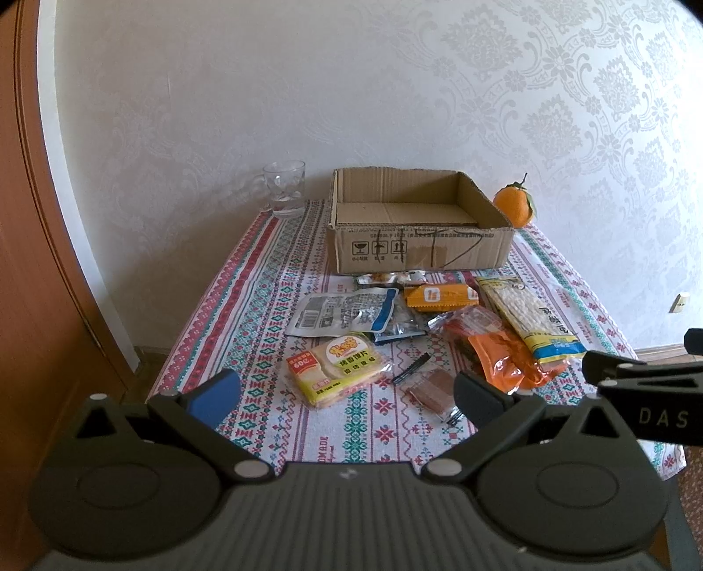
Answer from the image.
distance from camera to pixel (197, 312), in cm? Reply in plain English.
Answer: In this image, the depth of pixel (197, 312) is roughly 38.3 cm.
Depth of pixel (217, 338) from the viewer, in cm? Reply in plain English.
Answer: Measured from the camera, pixel (217, 338) is 34.3 cm away.
I need to know: is pixel (326, 416) over 36 cm from the camera?
Answer: no
Pixel (323, 48) vs pixel (192, 225): is the first one nearer the camera?
Answer: yes
Is pixel (554, 119) nearer to the point the photo was taken from than pixel (422, 294)?
Answer: no
I want to know how far pixel (217, 338) is from pixel (192, 225). Measure in cm. Reply in plain English.
Answer: Straight-line distance, pixel (217, 338) to pixel (192, 225): 45.5 cm.
